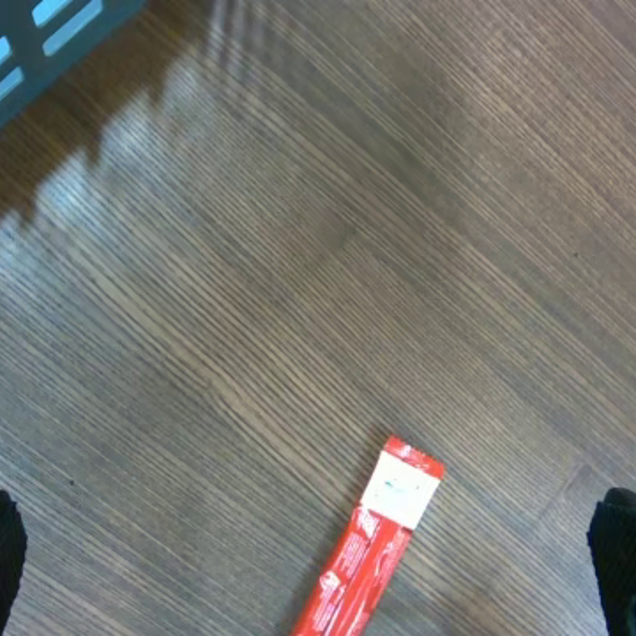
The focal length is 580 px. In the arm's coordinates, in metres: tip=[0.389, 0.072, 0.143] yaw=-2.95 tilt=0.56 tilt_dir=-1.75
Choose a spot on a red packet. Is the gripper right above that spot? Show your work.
Red packet: at (405, 479)
Going straight down, the gripper lands at: (227, 418)
Error right in the image ≈ 0.079 m
Error up in the image ≈ -0.028 m
Image right, in the arm's axes = (cos(yaw), sin(yaw)) = (cos(-2.95), sin(-2.95)) = (-0.982, -0.190)
Image up, in the arm's axes = (-sin(yaw), cos(yaw)) = (0.190, -0.982)
Move = error right × image right + error up × image up = 0.079 × (-0.982, -0.190) + (-0.028) × (0.190, -0.982) = (-0.083, 0.012) m
Target = tip + move = (0.389, 0.072) + (-0.083, 0.012) = (0.306, 0.084) m
Distance to move = √((-0.083)² + 0.012²) = 0.084 m
Lined up (within 0.02 m)? 0.084 ≥ 0.02, so no
